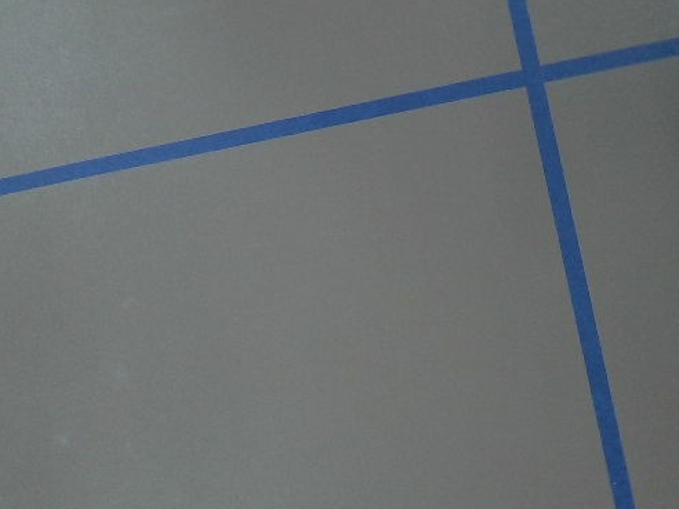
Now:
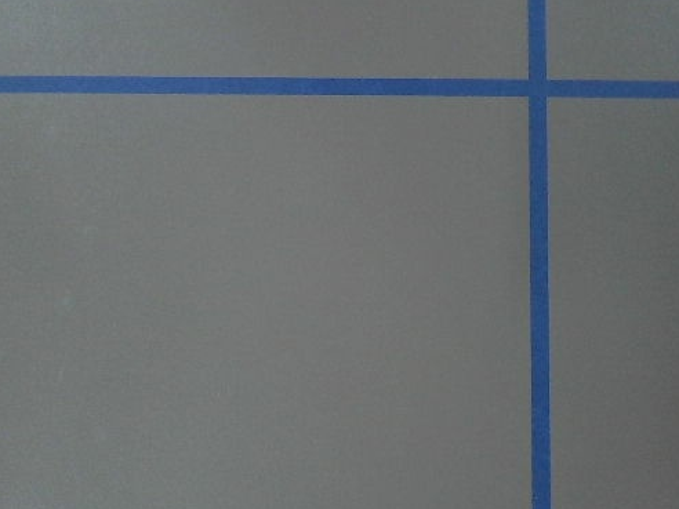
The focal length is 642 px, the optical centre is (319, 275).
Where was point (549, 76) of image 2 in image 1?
[543, 62]
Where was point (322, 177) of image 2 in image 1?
[338, 207]
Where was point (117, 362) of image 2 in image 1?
[179, 423]
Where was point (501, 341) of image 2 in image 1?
[547, 333]
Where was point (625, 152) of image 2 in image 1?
[635, 120]
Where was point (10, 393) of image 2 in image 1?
[85, 472]
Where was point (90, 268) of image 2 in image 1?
[136, 339]
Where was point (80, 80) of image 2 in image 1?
[93, 163]
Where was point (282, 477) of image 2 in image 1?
[357, 507]
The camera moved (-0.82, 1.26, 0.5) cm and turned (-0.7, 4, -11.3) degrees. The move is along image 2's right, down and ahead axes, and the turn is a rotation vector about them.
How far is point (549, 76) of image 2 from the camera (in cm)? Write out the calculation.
Same point in image 1: (543, 62)
Lens distortion: small
With the camera's turn undone = (543, 62) rotated by (0.7, -4, 11.3) degrees = (532, 101)
Parallax in y = 101 - 76 = 25 px
Pixels from centre = 101 - 275 = -174 px
Depth = (focal length * move down - pixels from centre * move ahead) / parallax = (642 * 1.26 - (-174) * 0.5) / 25 = (808.92 - (-87)) / 25 = 895.92 / 25 = 35.8 cm
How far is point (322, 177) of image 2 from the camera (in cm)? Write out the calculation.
Same point in image 1: (338, 207)
Lens distortion: small
With the camera's turn undone = (338, 207) rotated by (0.7, -4, 11.3) degrees = (307, 200)
Parallax in y = 200 - 177 = 23 px
Pixels from centre = 200 - 275 = -75 px
Depth = (focal length * move down - pixels from centre * move ahead) / parallax = (642 * 1.26 - (-75) * 0.5) / 23 = (808.92 - (-37.5)) / 23 = 846.42 / 23 = 36.8 cm
